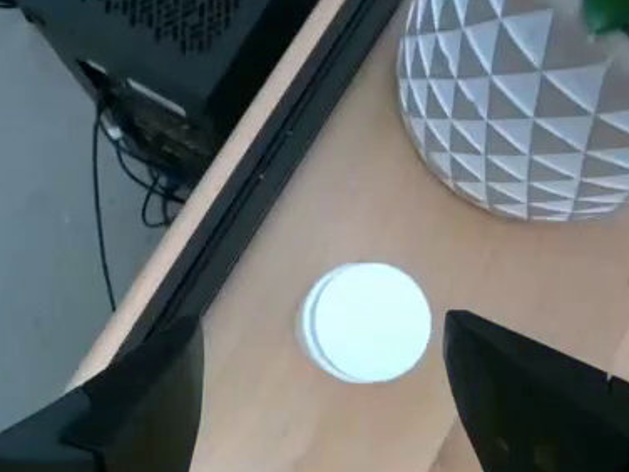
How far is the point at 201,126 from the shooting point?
58.7cm

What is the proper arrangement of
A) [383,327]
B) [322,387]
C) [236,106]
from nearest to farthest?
[383,327], [322,387], [236,106]

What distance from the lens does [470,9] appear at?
0.516 ft

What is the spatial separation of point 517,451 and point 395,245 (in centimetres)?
15.6

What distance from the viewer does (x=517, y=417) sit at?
82 millimetres

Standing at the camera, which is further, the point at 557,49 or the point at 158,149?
the point at 158,149

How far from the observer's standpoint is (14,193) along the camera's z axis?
1032 millimetres

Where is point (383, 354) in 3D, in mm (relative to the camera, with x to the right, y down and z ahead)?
(20, 34, 160)

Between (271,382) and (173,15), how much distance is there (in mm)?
441

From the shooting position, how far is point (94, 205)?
103.8 cm

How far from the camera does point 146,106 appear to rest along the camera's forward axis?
2.109 ft

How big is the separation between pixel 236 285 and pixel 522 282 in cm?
12.2

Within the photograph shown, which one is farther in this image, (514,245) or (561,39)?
(514,245)

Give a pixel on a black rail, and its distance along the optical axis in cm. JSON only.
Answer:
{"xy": [231, 179], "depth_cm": 21.5}

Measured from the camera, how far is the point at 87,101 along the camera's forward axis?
1072 mm

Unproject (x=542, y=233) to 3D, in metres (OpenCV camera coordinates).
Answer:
(0.098, -0.001, 0.243)

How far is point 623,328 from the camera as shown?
0.24 meters

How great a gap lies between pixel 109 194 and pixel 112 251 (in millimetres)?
114
